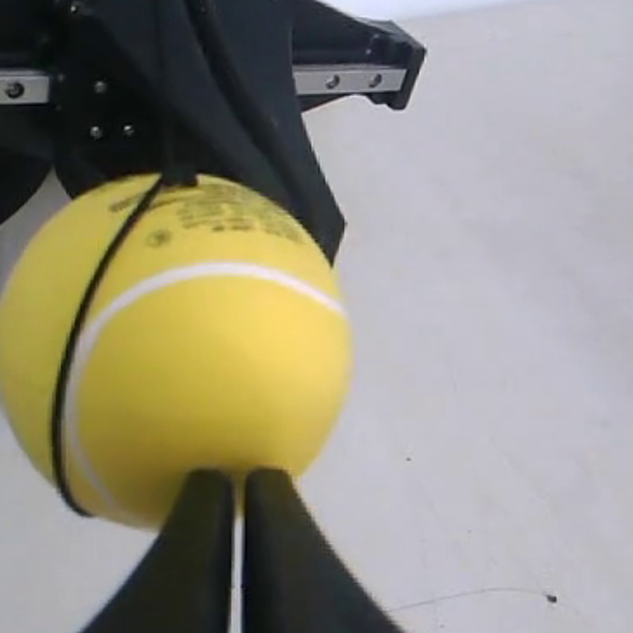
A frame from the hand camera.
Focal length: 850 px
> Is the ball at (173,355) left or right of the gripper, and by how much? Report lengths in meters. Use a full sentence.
In the left-right direction, the ball at (173,355) is displaced from the claw by 0.010 m left.
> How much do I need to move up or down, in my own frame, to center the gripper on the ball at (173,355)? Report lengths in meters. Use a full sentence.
The gripper-frame vertical offset from the gripper line to the ball at (173,355) comes out to 0.024 m up.
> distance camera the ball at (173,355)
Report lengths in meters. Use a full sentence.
From where the picture was taken, the ball at (173,355) is about 0.115 m away.
